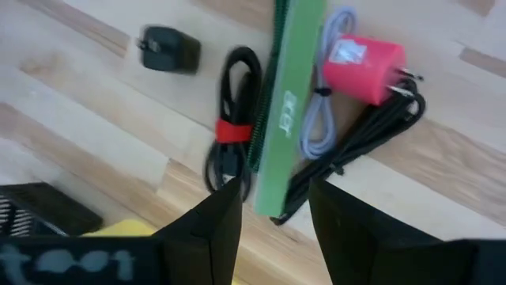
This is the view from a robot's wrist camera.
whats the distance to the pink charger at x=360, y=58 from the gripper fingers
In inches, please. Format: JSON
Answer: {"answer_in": 4.0}
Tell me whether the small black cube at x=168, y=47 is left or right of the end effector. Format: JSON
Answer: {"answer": "left"}
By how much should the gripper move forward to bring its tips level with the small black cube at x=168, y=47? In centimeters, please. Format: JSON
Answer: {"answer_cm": 10.4}
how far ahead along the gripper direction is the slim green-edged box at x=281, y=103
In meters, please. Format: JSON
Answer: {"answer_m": 0.033}
